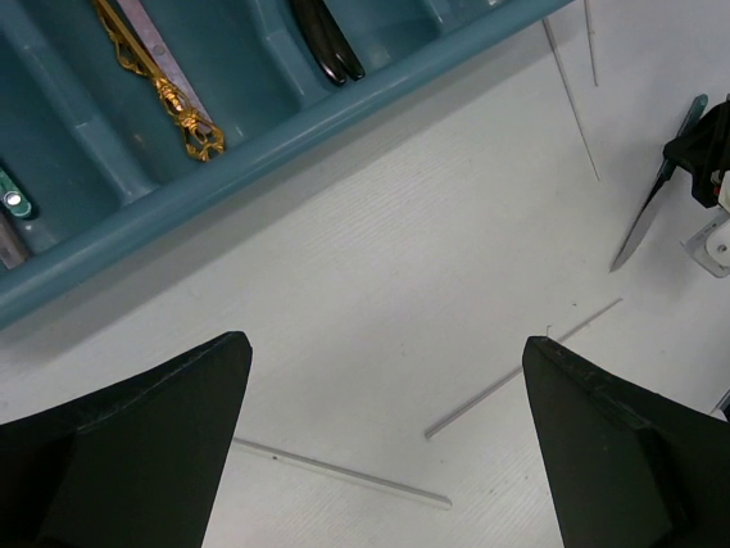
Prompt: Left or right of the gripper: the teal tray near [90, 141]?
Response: Should be left.

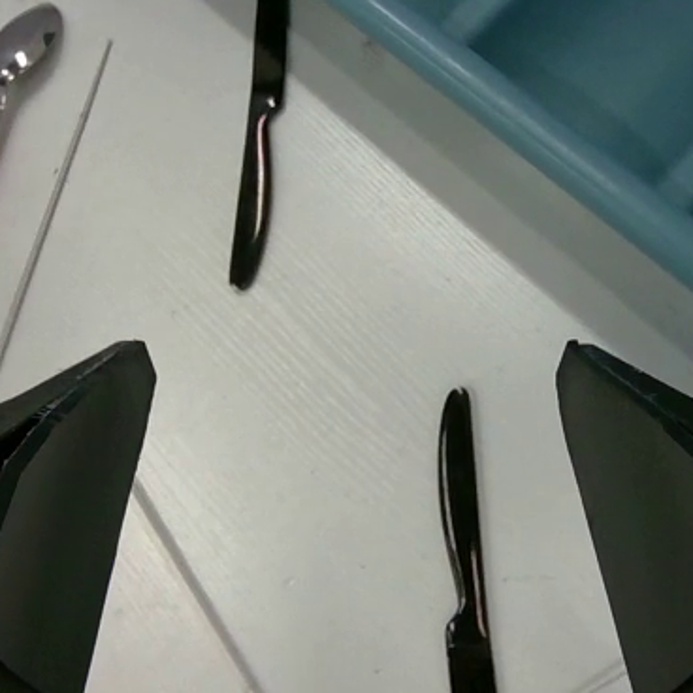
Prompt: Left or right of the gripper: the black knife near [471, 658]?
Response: Should be right.

